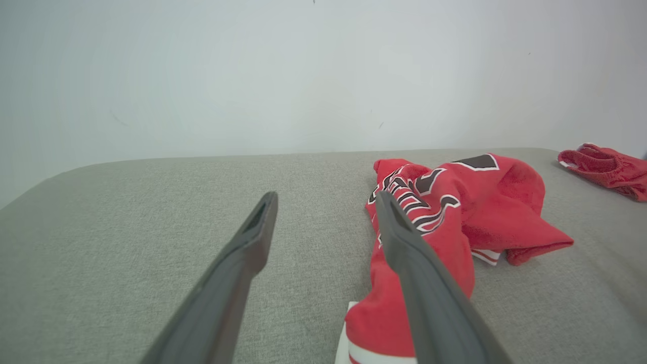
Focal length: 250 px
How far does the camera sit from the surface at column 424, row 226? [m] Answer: The camera is separated from the surface at column 424, row 226 by 0.163 meters.
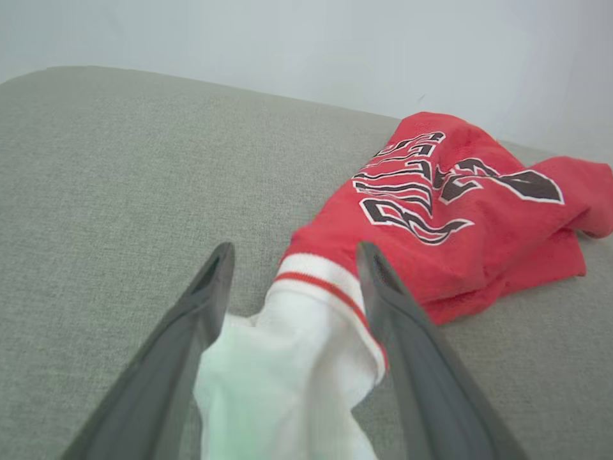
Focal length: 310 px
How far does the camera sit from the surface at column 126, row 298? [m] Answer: The camera is separated from the surface at column 126, row 298 by 0.149 meters.
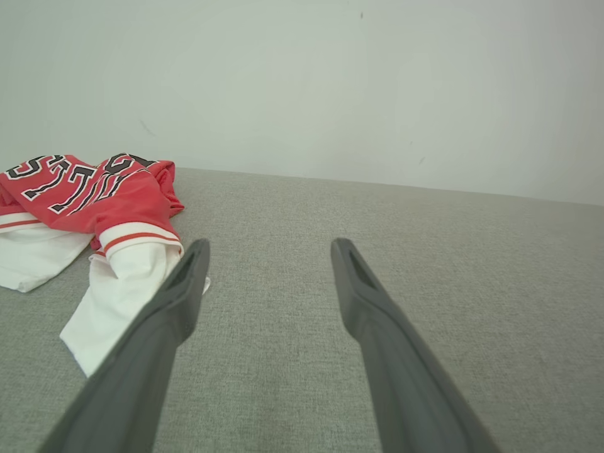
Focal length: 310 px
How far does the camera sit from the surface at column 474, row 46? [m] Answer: The camera is separated from the surface at column 474, row 46 by 0.565 meters.
